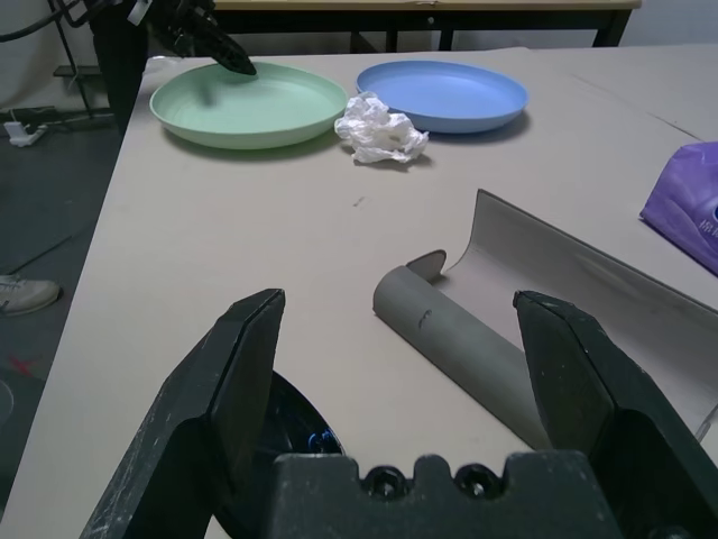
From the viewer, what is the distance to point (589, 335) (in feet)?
0.307

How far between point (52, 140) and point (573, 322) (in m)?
2.812

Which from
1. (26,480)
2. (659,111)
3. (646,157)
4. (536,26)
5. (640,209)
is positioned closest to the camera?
(26,480)

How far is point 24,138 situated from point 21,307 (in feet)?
4.410

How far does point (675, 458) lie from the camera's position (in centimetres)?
6.5

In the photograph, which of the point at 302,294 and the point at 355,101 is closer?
the point at 302,294

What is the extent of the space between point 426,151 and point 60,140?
253.5cm

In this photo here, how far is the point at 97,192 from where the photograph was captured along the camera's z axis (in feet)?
6.284

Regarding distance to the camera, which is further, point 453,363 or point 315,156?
point 315,156

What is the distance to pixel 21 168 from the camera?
2.043m

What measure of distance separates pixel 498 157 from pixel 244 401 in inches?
15.03

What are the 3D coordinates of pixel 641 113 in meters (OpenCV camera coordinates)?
(0.346, -0.187, 0.528)

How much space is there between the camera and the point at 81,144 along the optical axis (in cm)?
227.0

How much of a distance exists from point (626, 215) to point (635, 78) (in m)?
0.437

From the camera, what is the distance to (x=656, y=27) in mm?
1537

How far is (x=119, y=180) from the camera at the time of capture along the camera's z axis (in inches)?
13.39

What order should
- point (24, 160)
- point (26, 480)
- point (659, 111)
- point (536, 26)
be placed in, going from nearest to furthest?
point (26, 480) → point (659, 111) → point (536, 26) → point (24, 160)

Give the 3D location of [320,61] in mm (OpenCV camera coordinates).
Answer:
(-47, -294, 623)

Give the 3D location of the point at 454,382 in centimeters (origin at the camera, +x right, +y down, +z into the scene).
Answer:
(4.9, 5.5, 21.6)

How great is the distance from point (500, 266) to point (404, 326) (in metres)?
0.084

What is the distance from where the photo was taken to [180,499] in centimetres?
7.1

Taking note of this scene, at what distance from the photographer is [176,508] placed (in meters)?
0.071

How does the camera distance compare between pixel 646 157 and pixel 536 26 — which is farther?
pixel 536 26
